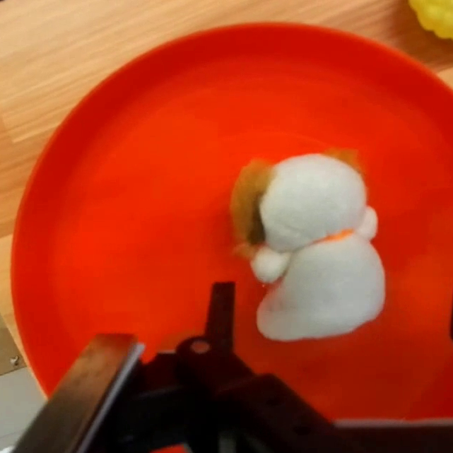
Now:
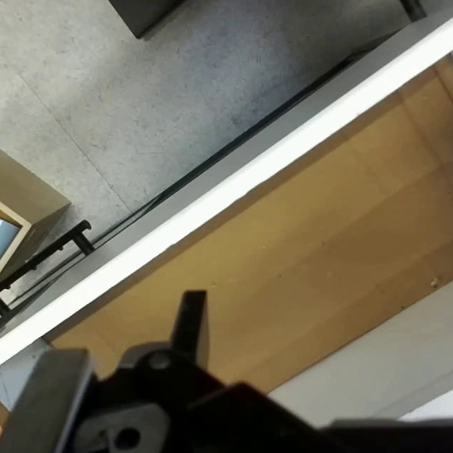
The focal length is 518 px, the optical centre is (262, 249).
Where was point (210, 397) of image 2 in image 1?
on the gripper
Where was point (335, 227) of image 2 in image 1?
out of view
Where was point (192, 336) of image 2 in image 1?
on the gripper
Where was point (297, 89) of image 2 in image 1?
hidden
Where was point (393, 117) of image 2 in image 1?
out of view
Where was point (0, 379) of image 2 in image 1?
out of view
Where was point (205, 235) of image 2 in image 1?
out of view
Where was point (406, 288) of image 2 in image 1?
out of view
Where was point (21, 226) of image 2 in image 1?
out of view
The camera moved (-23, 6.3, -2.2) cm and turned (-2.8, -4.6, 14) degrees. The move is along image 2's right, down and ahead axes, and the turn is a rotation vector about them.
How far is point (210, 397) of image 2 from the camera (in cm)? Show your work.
Same point in image 1: it moves with the camera, so can't triangulate
Estimated depth ≈ 9.4 cm
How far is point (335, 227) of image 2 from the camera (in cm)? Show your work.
Same point in image 1: out of view, so can't triangulate
Estimated depth ≈ 34.3 cm
